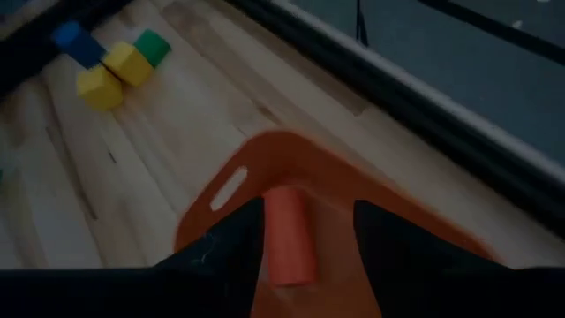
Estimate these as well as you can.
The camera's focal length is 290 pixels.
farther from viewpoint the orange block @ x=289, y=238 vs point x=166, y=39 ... Point x=166, y=39.
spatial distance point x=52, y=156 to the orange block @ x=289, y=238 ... 301 millimetres.
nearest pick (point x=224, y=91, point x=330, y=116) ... Point x=330, y=116.
